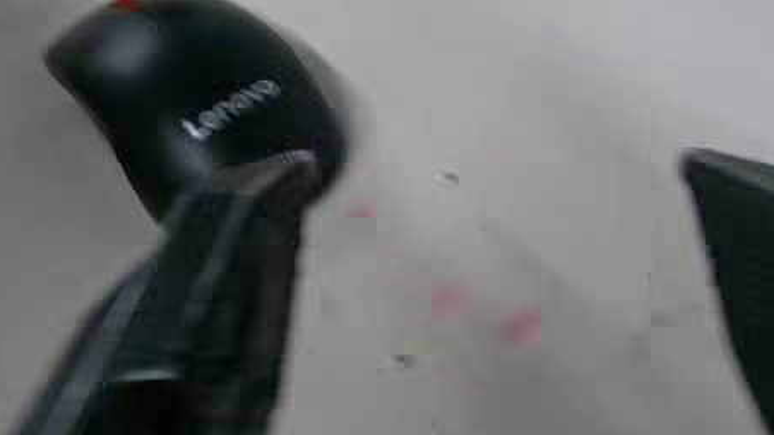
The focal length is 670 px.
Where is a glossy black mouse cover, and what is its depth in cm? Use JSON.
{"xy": [194, 88], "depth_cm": 18.6}
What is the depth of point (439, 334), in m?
0.153
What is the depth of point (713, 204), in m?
0.090
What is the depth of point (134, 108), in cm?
18.6
